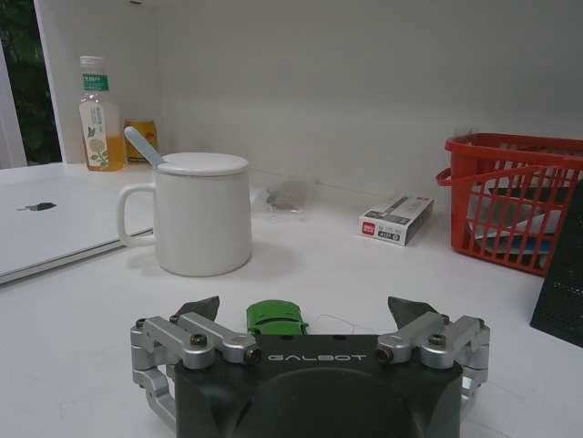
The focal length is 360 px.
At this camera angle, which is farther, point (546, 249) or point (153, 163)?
point (546, 249)

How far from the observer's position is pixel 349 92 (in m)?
0.58

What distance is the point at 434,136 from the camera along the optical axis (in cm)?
52.0

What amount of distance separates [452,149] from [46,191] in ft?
1.72

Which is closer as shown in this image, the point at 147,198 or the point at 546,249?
the point at 546,249

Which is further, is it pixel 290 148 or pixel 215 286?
pixel 290 148

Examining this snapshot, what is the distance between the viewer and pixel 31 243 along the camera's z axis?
1.131 ft

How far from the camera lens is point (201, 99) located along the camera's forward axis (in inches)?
31.21

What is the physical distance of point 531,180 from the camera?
1.032 feet

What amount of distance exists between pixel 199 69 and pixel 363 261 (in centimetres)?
61.6

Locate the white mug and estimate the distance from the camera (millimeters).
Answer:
[199, 213], 297 millimeters

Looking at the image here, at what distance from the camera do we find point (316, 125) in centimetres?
63.3

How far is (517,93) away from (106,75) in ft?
2.20

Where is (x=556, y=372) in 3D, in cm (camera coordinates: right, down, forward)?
(16.7, 9.4, 22.1)

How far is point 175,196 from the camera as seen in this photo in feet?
0.96

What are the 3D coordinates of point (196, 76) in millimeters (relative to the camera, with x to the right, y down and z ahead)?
(-201, -322, 784)

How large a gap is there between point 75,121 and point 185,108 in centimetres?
23.2

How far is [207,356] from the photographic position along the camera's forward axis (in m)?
0.12
